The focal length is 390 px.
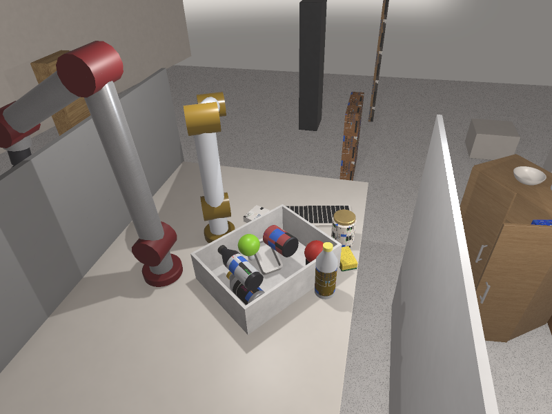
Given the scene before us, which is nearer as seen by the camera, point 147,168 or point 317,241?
point 317,241

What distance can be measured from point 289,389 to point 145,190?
68.6 cm

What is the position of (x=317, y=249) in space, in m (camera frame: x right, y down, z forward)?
(0.138, 0.140, 1.277)

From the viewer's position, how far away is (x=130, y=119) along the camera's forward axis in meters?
1.510

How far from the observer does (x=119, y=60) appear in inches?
38.01

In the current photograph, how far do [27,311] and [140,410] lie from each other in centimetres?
46.9

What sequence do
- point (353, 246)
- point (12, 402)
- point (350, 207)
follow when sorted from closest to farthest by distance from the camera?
point (12, 402) → point (353, 246) → point (350, 207)

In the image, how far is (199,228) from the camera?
155.8 centimetres

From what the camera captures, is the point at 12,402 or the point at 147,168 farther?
the point at 147,168

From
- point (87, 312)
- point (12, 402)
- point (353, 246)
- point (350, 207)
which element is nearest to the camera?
point (12, 402)

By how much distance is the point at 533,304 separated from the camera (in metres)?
1.881

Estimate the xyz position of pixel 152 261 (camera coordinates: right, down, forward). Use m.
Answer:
(-0.400, 0.177, 1.252)

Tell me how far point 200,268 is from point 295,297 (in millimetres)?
321

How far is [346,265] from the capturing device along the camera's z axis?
1.334 metres

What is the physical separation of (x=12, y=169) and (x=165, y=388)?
2.367ft

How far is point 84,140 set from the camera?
128.2cm

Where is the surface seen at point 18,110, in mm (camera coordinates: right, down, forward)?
(-702, -265, 1058)

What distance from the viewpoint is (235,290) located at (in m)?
1.230

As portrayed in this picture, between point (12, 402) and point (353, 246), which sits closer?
point (12, 402)

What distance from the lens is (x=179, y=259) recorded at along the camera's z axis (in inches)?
53.97

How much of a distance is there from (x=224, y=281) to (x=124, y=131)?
0.588 metres

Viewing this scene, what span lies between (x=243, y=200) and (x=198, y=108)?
619mm

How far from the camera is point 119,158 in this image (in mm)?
1049
